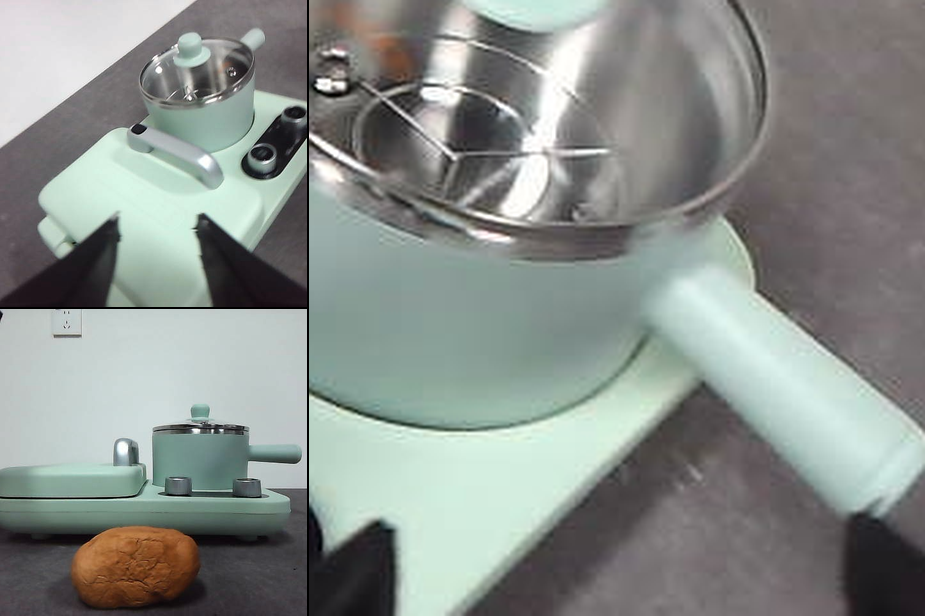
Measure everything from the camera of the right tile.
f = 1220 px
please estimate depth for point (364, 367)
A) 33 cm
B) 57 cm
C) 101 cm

A) 33 cm

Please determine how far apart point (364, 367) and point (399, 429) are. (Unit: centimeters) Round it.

3 cm.

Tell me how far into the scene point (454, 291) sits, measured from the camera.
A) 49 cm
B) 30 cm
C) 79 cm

B) 30 cm

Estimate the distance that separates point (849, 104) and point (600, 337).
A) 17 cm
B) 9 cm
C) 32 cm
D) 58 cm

C) 32 cm

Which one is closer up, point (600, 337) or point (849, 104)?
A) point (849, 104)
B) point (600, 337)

B) point (600, 337)

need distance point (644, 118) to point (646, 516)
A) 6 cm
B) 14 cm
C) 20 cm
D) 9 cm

B) 14 cm

